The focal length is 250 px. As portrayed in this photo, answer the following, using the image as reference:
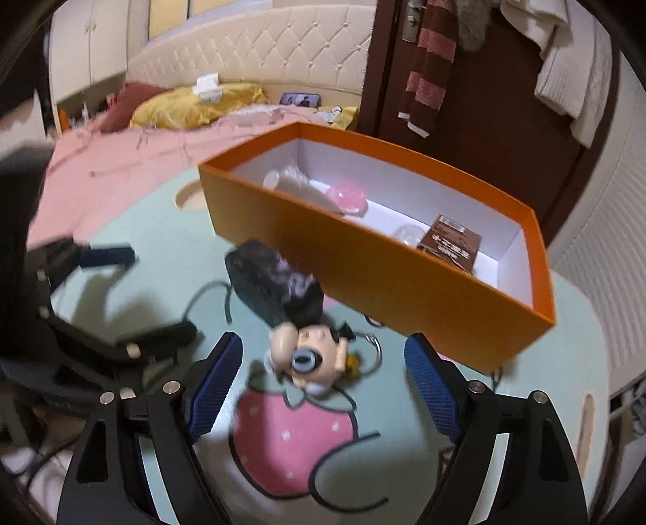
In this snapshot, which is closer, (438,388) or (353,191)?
(438,388)

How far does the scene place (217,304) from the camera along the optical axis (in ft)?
0.462

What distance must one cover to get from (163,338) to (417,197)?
21.8cm

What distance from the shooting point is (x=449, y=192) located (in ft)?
0.598

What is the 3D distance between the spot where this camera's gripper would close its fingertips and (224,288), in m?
0.069

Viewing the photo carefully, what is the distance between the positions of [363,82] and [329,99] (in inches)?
5.51

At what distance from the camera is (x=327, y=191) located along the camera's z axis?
0.226 meters

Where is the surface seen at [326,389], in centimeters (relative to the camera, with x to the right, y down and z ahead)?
(0.3, 5.3, 10.1)

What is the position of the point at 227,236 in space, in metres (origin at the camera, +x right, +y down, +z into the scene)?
(-0.068, -0.025, 0.173)

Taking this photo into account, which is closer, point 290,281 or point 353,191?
point 290,281

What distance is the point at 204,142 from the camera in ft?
1.706

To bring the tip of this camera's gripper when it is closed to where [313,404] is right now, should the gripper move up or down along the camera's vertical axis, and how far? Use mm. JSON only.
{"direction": "down", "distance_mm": 28}

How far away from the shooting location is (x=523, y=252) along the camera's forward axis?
0.147 metres

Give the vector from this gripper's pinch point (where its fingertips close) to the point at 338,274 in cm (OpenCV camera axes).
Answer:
(0.9, -3.5, 0.2)

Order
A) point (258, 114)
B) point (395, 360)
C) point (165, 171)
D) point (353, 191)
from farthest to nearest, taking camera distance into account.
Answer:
point (258, 114) > point (165, 171) > point (353, 191) > point (395, 360)

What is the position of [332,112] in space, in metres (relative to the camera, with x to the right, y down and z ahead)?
(0.039, -0.494, 0.665)

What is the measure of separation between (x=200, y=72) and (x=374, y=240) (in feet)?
4.379

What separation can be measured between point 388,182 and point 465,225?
0.262 ft

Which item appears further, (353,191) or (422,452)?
(353,191)

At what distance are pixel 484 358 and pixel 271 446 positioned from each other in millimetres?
119

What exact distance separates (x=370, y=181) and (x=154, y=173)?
46.8 cm

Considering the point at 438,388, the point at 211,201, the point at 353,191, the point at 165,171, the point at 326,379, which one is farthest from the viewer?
the point at 165,171

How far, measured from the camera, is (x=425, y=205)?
203 mm

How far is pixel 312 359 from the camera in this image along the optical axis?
0.304 feet

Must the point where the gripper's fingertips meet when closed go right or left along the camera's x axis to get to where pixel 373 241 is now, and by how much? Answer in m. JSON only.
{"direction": "right", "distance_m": 0.021}

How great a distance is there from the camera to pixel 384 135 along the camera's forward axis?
0.720 metres

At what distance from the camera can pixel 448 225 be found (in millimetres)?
154
